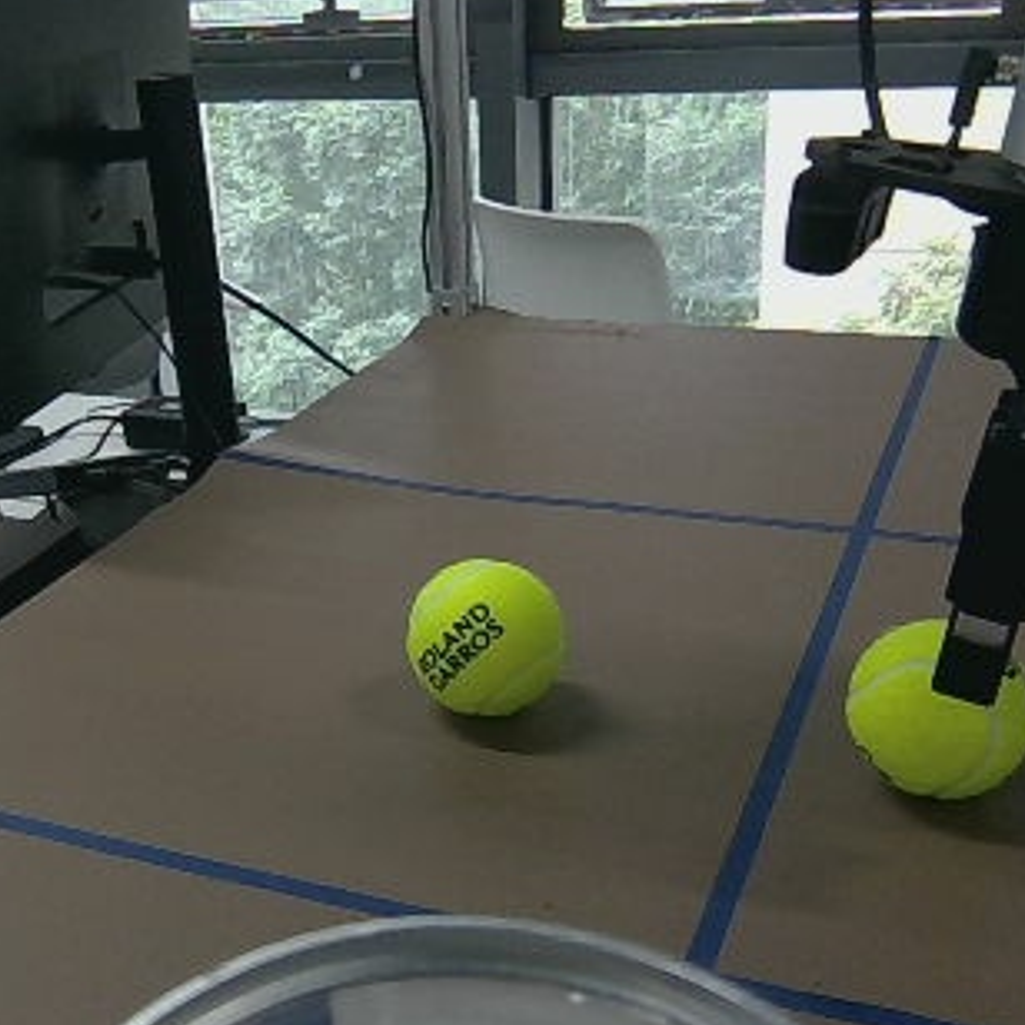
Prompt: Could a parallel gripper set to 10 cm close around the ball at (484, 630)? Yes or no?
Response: Yes.

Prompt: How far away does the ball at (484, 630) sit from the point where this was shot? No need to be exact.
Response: Roughly 26 in.

